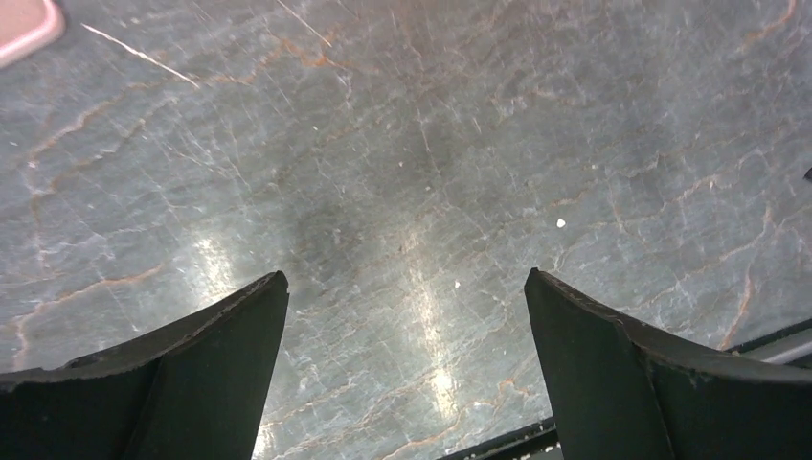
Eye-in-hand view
To be level with the pink case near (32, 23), the gripper must still advance 0.160 m.
The pink case lies to the gripper's left.
